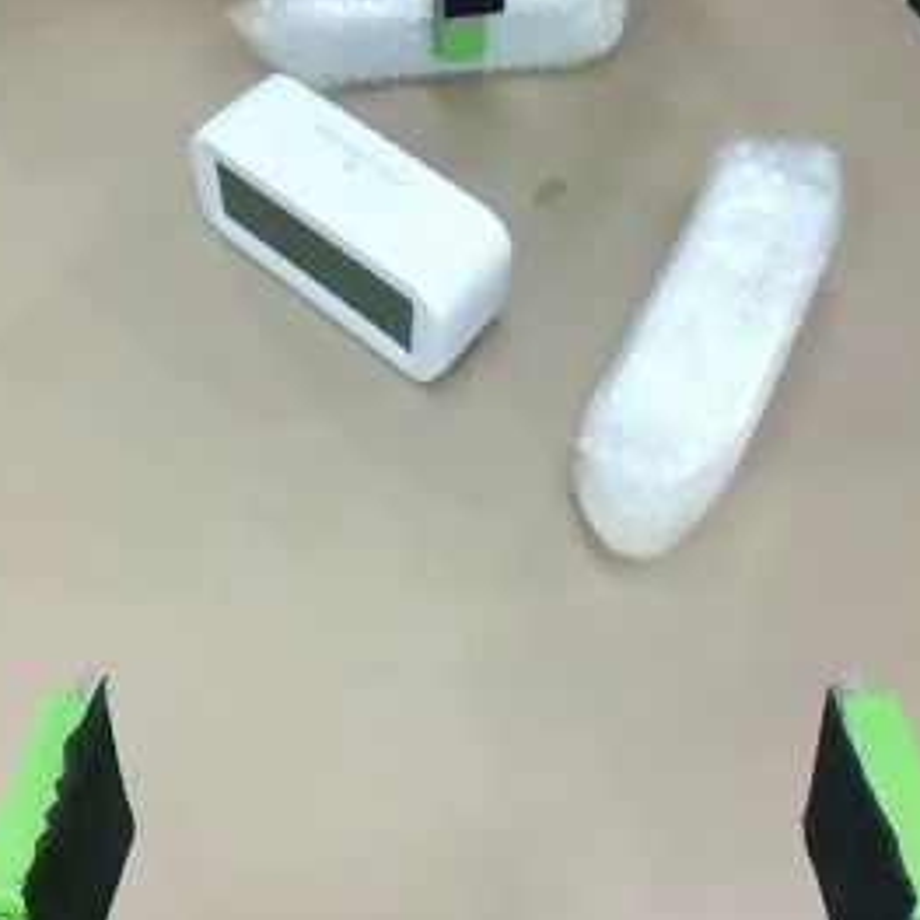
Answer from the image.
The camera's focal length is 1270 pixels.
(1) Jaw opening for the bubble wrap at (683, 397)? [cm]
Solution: 5.3cm wide.
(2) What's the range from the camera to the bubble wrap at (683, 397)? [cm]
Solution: Somewhere near 43.1cm.
